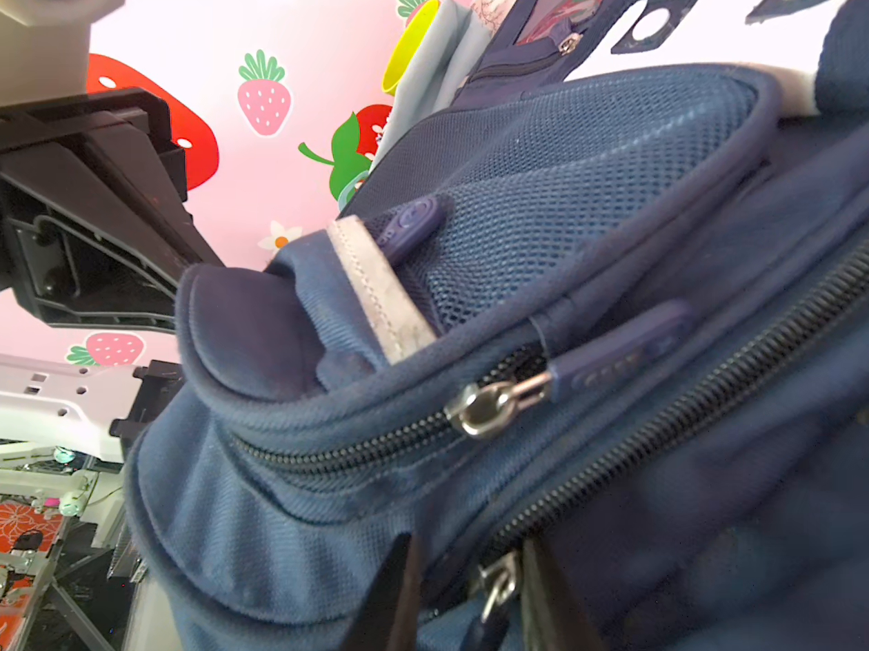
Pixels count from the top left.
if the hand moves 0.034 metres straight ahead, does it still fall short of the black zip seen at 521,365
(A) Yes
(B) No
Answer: (B)
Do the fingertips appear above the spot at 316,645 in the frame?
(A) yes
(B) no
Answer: (A)
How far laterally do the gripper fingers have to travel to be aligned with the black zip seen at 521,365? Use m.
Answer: right 0.011 metres
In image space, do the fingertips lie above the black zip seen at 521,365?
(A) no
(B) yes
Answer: (A)
